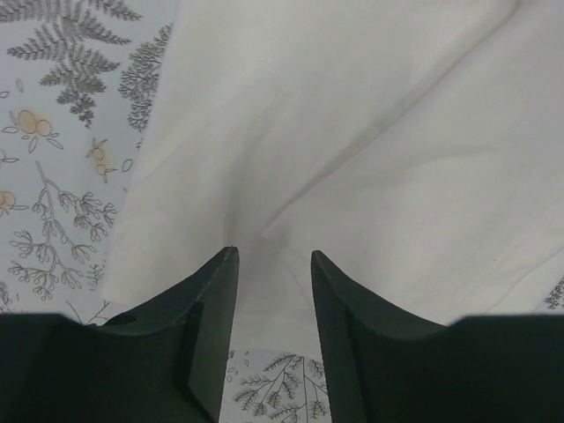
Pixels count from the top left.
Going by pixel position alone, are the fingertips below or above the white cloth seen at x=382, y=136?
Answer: The fingertips appear below the white cloth seen at x=382, y=136 in the picture.
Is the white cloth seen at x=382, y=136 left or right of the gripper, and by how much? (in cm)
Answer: 5.5 centimeters right, more or less.
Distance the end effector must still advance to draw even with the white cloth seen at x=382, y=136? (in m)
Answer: About 0.059 meters.
